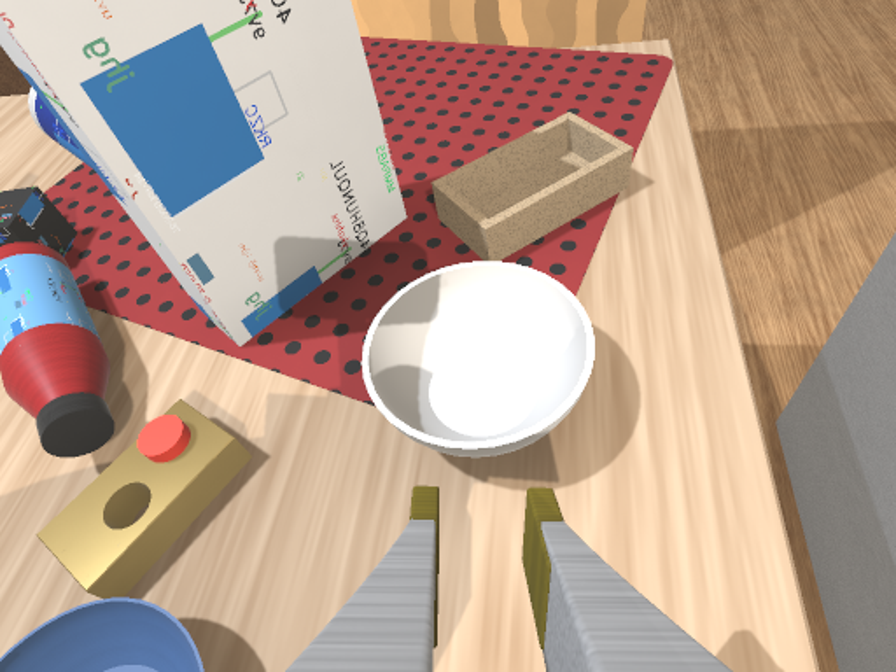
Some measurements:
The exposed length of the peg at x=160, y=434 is 0.7cm.
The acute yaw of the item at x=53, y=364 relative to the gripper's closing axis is 52°.
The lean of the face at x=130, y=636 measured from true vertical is 45°.
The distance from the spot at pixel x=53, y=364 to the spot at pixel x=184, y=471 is 9.2cm.
